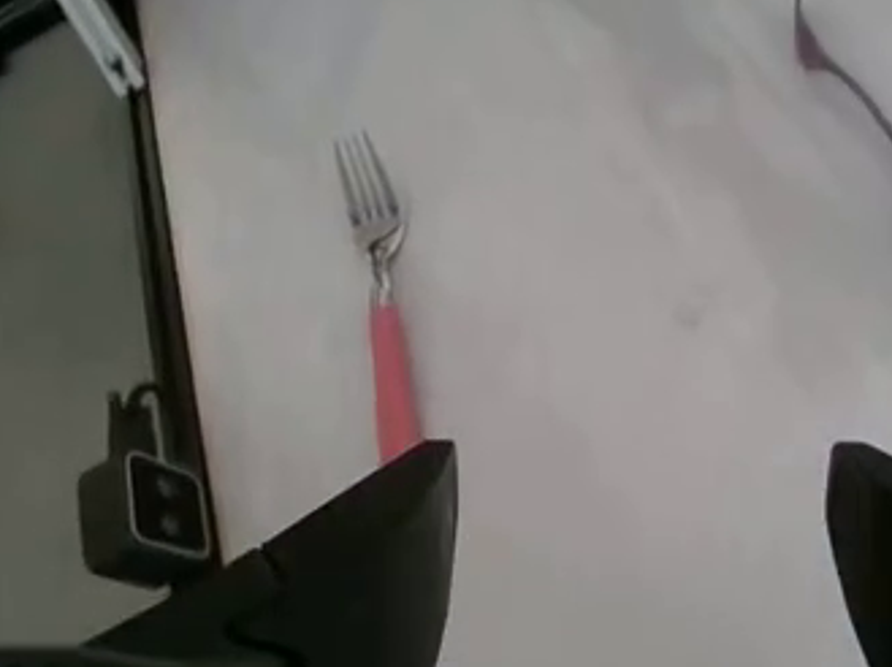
Swiping the red-handled fork near (x=372, y=204) toward the gripper: right or left, from the camera's view? -> Right.
With pixel rows counted downward from the top edge, which has the smaller row number, the handle near (x=397, y=394) or the red-handled fork near (x=372, y=204)? -> The red-handled fork.
